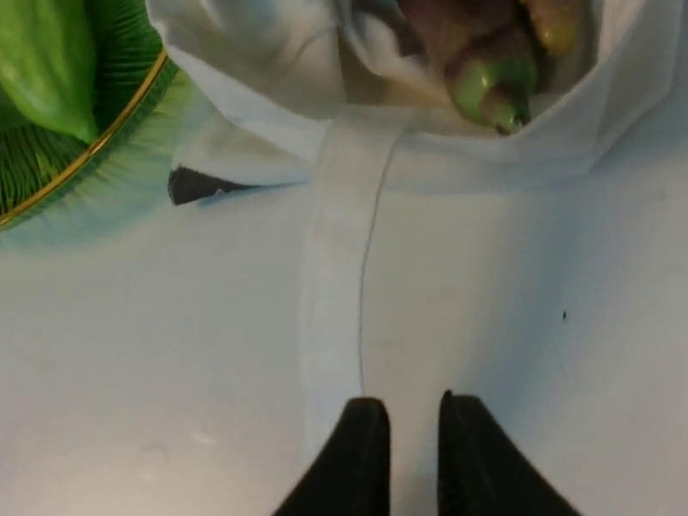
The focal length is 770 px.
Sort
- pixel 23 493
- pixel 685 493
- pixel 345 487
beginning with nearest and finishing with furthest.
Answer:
pixel 345 487, pixel 685 493, pixel 23 493

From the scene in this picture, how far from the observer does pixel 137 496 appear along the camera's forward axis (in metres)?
0.301

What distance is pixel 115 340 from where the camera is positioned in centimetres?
32.5

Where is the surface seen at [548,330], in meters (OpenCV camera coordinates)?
(0.074, 0.026, 0.278)

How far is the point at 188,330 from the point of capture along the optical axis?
1.041 ft

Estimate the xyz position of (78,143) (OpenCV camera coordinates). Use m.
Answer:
(-0.115, -0.050, 0.341)

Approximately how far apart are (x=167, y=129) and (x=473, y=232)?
0.144 metres

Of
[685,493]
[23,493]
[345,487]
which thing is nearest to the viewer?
[345,487]

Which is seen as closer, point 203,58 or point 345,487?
point 345,487

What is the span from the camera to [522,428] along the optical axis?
0.889ft

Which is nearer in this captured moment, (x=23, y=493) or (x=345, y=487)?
(x=345, y=487)

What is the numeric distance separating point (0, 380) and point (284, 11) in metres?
0.193

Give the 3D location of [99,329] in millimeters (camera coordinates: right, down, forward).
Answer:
(-102, 30, 328)

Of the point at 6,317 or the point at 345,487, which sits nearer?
the point at 345,487

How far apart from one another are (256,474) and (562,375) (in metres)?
0.119

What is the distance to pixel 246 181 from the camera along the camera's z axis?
315 mm

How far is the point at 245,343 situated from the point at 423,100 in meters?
0.118

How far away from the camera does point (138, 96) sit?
1.039 feet

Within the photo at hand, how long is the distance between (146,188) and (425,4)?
5.96 inches

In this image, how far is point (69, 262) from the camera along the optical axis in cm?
34.2

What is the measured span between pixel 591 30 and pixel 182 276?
0.186m

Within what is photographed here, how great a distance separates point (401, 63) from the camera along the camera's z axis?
0.276 m

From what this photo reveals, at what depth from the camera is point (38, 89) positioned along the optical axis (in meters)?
0.316
